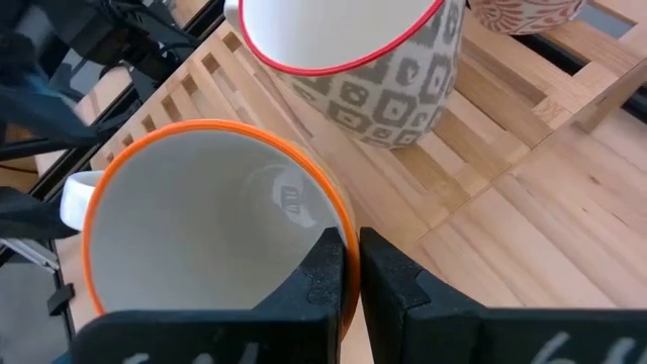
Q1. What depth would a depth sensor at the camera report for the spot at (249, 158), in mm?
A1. 135 mm

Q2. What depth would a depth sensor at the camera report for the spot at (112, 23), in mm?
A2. 425 mm

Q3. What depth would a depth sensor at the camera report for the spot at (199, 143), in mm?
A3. 115 mm

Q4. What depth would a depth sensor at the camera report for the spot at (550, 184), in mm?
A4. 312 mm

